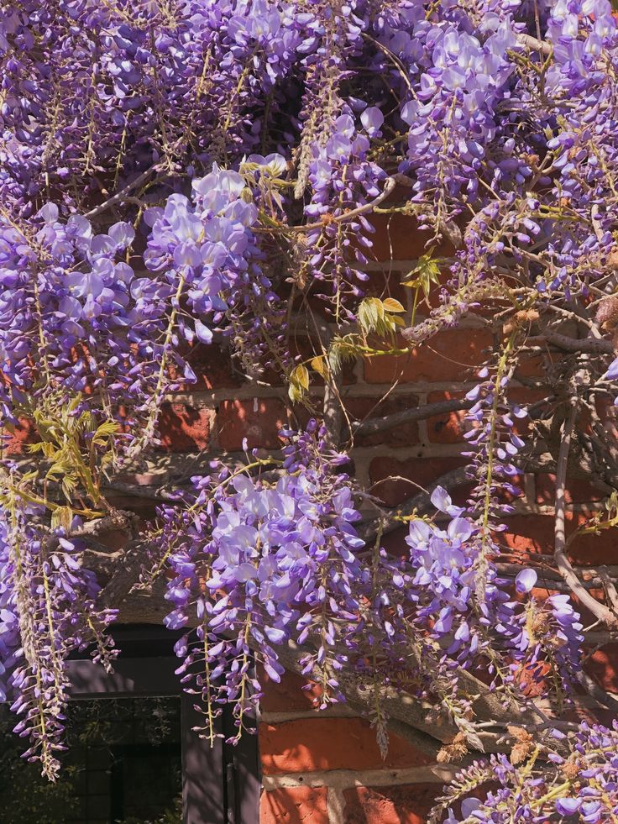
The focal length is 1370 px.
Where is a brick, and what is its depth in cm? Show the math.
Position in the image: (330, 746)
Edge pixels: (259, 742), (426, 758)
Size in the image = √((426 − 259)² + (758 − 742)²) = 168 px
Real size ≈ 20.3 cm
Depth = focal length × real size / size in the image = 1370 × 20.3 / 168 = 165.5 cm
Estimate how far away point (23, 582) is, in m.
1.431
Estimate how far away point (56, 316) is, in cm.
146.6
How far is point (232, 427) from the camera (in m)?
1.722
